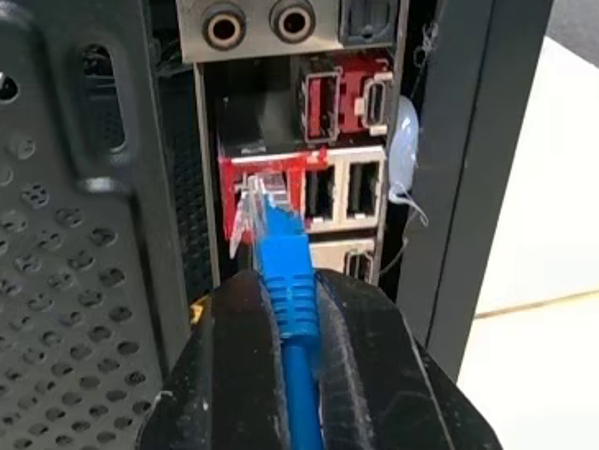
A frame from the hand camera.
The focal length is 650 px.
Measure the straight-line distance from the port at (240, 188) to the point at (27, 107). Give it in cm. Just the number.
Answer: 4.5
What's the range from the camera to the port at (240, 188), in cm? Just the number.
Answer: 13.2
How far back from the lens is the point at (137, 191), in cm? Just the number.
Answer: 12.2
